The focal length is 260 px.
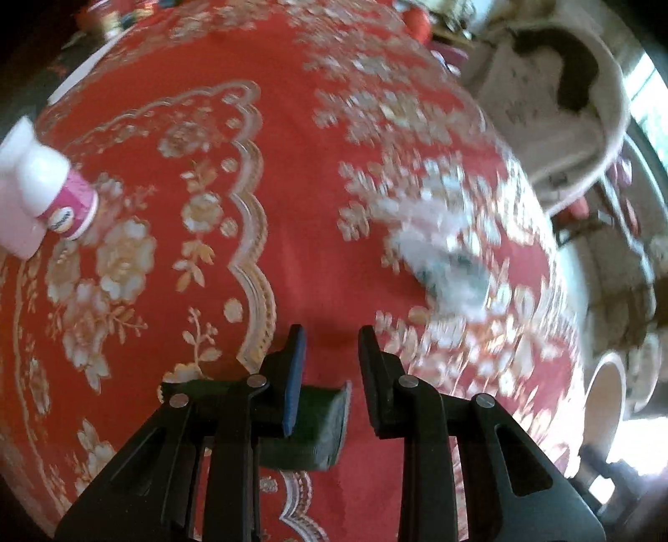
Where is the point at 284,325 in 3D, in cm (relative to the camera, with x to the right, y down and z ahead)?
(-2.4, 2.7, 12.8)

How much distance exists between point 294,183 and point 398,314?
0.102m

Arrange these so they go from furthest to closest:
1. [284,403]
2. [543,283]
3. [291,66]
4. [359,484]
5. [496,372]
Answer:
[291,66], [543,283], [496,372], [359,484], [284,403]

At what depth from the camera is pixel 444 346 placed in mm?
134

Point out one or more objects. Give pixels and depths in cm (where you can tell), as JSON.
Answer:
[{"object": "dark green box", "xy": [317, 421], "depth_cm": 9.4}, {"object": "wrapper", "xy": [443, 254]}]

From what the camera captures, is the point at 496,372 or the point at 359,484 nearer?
the point at 359,484

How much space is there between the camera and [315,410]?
9.6 centimetres

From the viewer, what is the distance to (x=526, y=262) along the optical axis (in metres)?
0.163

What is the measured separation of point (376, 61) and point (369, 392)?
0.340 metres

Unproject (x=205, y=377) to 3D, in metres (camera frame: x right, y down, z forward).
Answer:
(-0.065, 0.054, 0.114)

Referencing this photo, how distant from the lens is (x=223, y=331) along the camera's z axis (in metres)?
0.123

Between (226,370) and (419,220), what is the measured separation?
0.452ft

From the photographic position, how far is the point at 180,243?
5.32 inches

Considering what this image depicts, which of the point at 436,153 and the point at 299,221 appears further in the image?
the point at 436,153

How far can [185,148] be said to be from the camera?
0.159m

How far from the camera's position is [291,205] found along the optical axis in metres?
0.151

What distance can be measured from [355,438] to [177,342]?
108 mm

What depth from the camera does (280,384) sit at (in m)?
0.078
